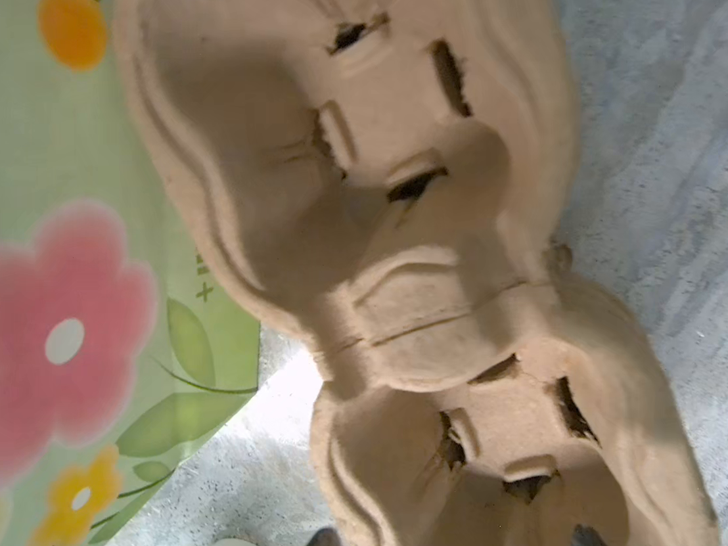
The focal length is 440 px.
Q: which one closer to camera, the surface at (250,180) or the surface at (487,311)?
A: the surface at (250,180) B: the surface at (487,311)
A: B
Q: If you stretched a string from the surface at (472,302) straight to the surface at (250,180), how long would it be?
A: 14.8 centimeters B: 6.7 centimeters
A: B
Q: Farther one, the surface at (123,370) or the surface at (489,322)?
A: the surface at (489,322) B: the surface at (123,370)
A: B
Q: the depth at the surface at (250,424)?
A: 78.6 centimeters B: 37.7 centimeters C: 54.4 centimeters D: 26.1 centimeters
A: D
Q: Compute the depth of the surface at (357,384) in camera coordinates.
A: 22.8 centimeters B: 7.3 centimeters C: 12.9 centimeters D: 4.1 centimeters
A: C
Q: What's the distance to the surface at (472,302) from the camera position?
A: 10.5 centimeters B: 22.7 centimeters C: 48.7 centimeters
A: A
